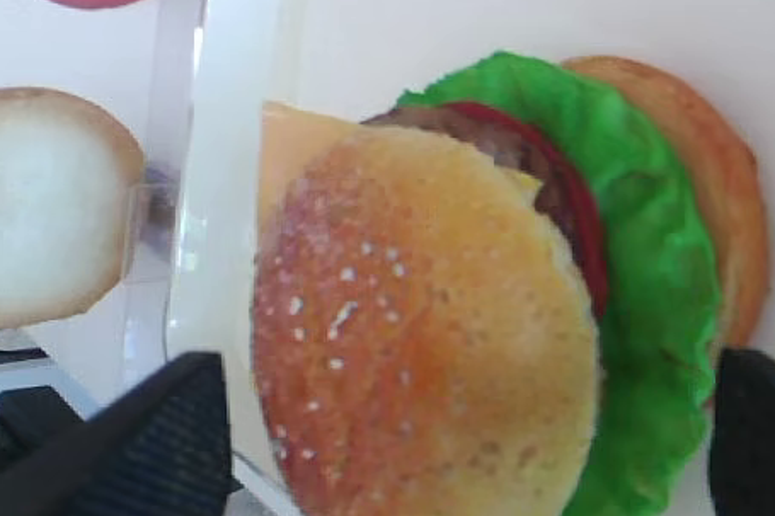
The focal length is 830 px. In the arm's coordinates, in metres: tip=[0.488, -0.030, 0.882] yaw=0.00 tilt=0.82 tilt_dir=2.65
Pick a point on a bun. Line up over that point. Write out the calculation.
Bun: pixel (33, 256)
Where the gripper would land: (583, 376)
Gap right in the picture ≈ -0.255 m
Gap up in the picture ≈ 0.010 m
Picture right, in the arm's axes = (cos(yaw), sin(yaw)) = (cos(0.00), sin(0.00)) = (1.000, 0.000)
Picture up, in the arm's axes = (-sin(yaw), cos(yaw)) = (0.000, 1.000)
Move = gap right × picture right + gap up × picture up = -0.255 × (1.000, 0.000) + 0.010 × (0.000, 1.000) = (-0.255, 0.010) m
Target = tip + move = (0.488, -0.030) + (-0.255, 0.010) = (0.233, -0.020) m
Distance to move = √((-0.255)² + 0.010²) = 0.255 m
Lined up to begin with (within 0.02 m)? 0.255 ≥ 0.02, so no
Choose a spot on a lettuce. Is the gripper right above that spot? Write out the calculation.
Lettuce: pixel (658, 327)
Where the gripper would land: (583, 376)
Gap right in the picture ≈ -0.008 m (measured in the arm's xy plane; from this camera angle, the point appears right of the landing spot)
Gap up in the picture ≈ 0.004 m
Picture right, in the arm's axes = (cos(yaw), sin(yaw)) = (cos(0.00), sin(0.00)) = (1.000, 0.000)
Picture up, in the arm's axes = (-sin(yaw), cos(yaw)) = (0.000, 1.000)
Move = gap right × picture right + gap up × picture up = -0.008 × (1.000, 0.000) + 0.004 × (0.000, 1.000) = (-0.008, 0.004) m
Target = tip + move = (0.488, -0.030) + (-0.008, 0.004) = (0.480, -0.026) m
Distance to move = √((-0.008)² + 0.004²) = 0.009 m
Lined up (within 0.02 m)? 0.009 < 0.02, so yes
